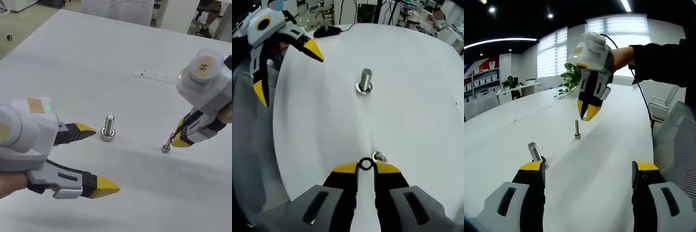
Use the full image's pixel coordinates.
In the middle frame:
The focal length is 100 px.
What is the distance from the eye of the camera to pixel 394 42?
28.7cm

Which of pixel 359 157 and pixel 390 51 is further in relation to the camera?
pixel 390 51

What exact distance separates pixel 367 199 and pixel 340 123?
0.582 ft

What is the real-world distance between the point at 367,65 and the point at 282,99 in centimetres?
24.8

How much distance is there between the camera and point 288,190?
0.170 m

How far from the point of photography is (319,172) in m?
0.183

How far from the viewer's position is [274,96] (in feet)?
0.791

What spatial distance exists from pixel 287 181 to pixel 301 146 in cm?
10.6

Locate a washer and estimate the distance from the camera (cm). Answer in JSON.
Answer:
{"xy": [366, 164], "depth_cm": 18.3}

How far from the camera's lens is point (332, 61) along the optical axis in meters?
0.261

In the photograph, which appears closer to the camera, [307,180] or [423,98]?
[307,180]

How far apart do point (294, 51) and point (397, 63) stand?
14.68 inches

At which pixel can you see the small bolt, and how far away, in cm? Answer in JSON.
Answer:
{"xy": [378, 156], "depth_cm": 17.6}

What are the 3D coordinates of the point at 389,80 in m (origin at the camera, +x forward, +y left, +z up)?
(0.235, -0.103, 0.093)

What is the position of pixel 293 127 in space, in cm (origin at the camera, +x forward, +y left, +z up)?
(21.2, 12.6, -2.6)

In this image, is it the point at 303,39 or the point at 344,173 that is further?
the point at 303,39

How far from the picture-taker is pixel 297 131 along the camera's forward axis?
0.687 ft

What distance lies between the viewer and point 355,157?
189mm

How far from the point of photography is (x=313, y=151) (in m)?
0.196
